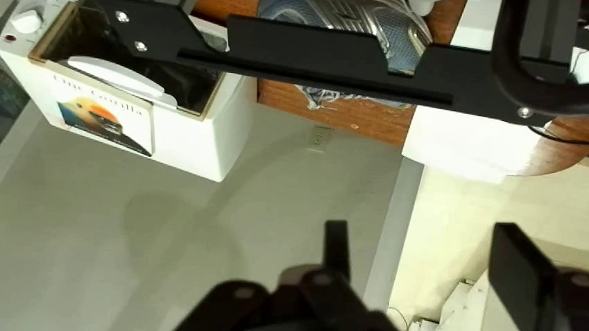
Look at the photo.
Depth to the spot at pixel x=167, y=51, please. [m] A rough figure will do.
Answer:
about 0.54 meters
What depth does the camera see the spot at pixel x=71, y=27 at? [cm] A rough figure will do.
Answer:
about 85 centimeters
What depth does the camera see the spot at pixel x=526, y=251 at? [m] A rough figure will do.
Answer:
about 0.14 meters
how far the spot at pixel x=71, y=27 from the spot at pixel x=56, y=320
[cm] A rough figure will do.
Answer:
about 143 centimeters
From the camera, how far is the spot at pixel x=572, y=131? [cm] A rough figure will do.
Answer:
about 83 centimeters
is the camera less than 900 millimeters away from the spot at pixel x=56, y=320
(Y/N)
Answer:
N
